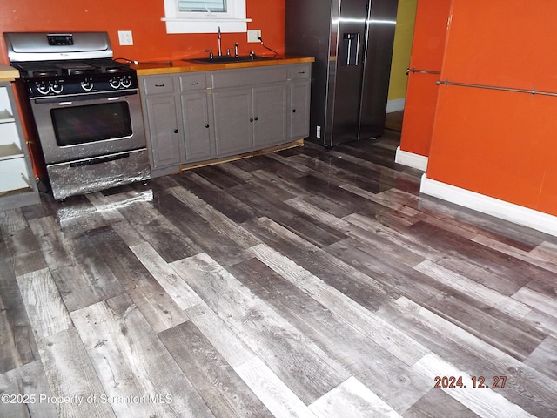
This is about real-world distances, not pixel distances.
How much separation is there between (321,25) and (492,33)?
1.83 m

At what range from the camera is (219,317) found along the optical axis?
206 cm

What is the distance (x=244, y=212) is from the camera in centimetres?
315

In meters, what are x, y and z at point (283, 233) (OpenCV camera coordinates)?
(0.03, 0.17, 2.85)

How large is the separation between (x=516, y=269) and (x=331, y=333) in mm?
1254

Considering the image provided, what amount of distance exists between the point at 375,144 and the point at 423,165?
0.88 meters

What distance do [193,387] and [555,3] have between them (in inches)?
113

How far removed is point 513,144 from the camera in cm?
291

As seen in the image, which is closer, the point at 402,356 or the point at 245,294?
the point at 402,356

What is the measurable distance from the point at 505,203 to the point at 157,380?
2.59 m

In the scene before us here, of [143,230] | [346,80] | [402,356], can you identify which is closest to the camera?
[402,356]

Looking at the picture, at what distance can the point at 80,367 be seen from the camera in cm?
175

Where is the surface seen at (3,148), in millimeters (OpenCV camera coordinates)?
(-2090, -459, 3240)

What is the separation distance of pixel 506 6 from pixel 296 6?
227 cm

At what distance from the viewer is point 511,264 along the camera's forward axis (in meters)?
2.51

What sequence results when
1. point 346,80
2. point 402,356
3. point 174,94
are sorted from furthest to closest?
point 346,80
point 174,94
point 402,356

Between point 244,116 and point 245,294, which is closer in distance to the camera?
point 245,294

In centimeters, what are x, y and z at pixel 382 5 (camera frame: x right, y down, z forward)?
(107, -209, 439)

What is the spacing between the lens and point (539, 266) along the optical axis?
248 centimetres

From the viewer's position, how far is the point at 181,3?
3969 millimetres

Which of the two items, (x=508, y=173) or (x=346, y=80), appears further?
(x=346, y=80)

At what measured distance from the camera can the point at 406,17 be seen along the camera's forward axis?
18.3 ft

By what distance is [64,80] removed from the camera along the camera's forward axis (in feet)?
9.84
